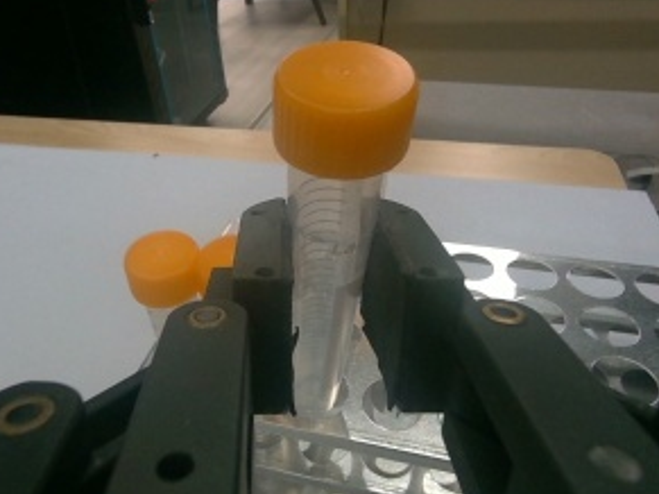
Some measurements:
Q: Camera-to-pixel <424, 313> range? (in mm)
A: 76 millimeters
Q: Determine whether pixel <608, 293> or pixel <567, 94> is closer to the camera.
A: Pixel <608, 293>
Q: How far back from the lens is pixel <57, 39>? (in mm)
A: 1321 millimeters
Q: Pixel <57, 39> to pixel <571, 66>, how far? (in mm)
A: 1411 millimeters
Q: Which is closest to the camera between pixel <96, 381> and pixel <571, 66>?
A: Pixel <96, 381>
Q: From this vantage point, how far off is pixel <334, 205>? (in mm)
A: 72 millimeters
